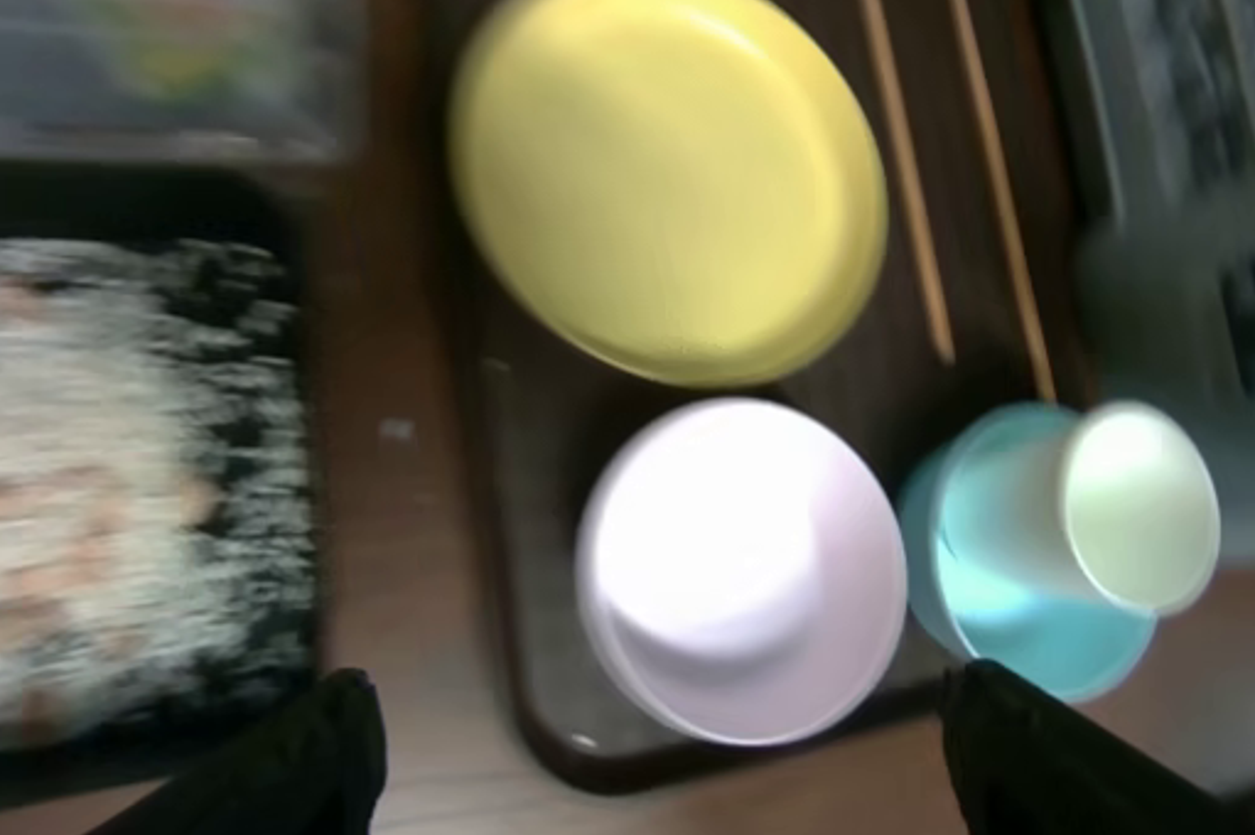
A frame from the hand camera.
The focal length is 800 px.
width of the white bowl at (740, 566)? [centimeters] 12.2 cm
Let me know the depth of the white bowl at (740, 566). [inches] 12.4 in
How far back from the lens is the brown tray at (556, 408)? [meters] 0.318 m
